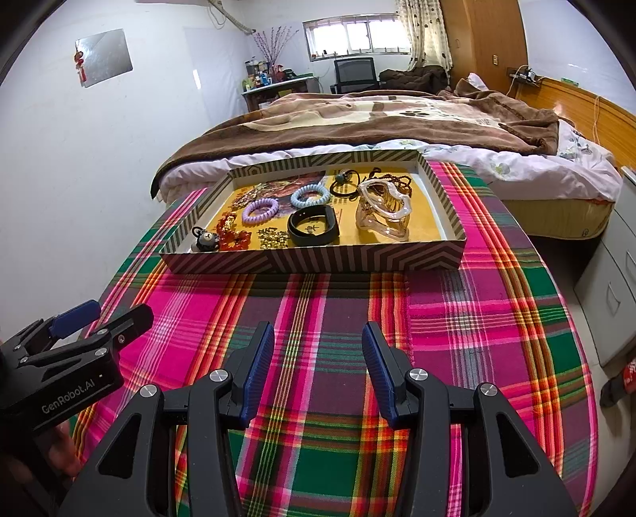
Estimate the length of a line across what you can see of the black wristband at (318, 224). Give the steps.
Physical span ≈ 5.2 cm
Edge pixels: (288, 231), (337, 221)
Span in the image = √((337 - 288)² + (231 - 221)²) = 50 px
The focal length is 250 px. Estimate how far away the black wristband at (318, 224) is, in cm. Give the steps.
Depth = focal length · physical span / span in the image = 250 · 5.2 / 50 = 26.0 cm
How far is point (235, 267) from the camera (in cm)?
24.0
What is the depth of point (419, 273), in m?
0.207
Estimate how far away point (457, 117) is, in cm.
85.2
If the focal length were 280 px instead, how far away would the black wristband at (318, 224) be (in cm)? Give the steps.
Depth = focal length · physical span / span in the image = 280 · 5.2 / 50 = 29.1 cm
